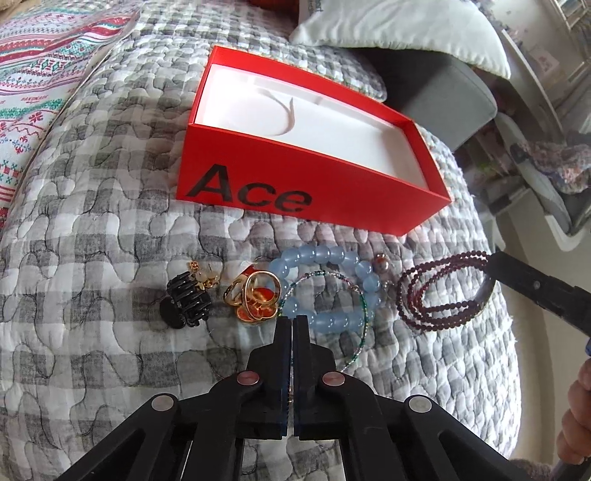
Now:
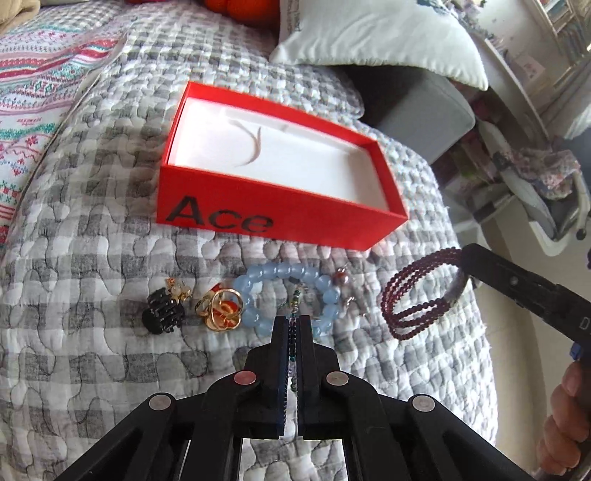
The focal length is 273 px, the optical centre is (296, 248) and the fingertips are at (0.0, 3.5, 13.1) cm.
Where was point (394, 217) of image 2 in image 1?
[436, 198]
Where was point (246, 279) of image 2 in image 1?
[282, 263]
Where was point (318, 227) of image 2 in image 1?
[357, 207]
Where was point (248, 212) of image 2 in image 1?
[285, 186]
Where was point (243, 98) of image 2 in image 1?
[274, 66]
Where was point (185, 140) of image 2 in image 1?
[213, 104]
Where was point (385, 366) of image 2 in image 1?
[425, 361]
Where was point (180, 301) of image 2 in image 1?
[206, 288]
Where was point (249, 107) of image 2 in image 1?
[280, 76]
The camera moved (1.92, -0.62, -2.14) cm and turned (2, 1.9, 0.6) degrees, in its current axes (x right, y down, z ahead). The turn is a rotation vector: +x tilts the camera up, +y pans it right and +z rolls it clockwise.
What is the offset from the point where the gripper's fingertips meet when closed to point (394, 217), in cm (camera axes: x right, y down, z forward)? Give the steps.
Match in image 1: (436, 198)
Lens distortion: too large to triangulate
Depth ≈ 19.6 cm
Right of the camera ≈ 7.4 cm
Down from the camera ≈ -2.4 cm
From the fingertips = (right, down, depth) - fingertips = (7.4, -2.4, 19.6) - (0.0, 3.5, 13.1) = (7.4, -5.9, 6.5) cm
Would the fingertips close on that exact spot? no
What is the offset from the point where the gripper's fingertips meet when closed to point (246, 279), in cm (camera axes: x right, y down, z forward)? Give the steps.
Match in image 1: (282, 263)
Lens distortion: small
Corrected for the turn = (282, 263) rotated by (-2, -1.9, -0.6) degrees = (273, 273)
Shift in x = 273 - 246 = 27 px
Pixels from centre = 273 - 296 = -23 px
Depth = (focal length · move right - pixels from centre · move ahead) / shift = (273 · 1.92 - (-23) · (-2.14)) / 27 = (524.16 - 49.22) / 27 = 474.94 / 27 = 17.6 cm
Right of the camera = (x - centre x) · depth / focal length = (246 - 296) · 17.6 / 273 = -3.2 cm
Down from the camera = (y - centre y) · depth / focal length = (279 - 248) · 17.6 / 273 = 2.0 cm
From the fingertips = (right, down, depth) - fingertips = (-3.2, 2.0, 17.6) - (0.0, 3.5, 13.1) = (-3.2, -1.5, 4.5) cm
Would the fingertips close on that exact spot? no
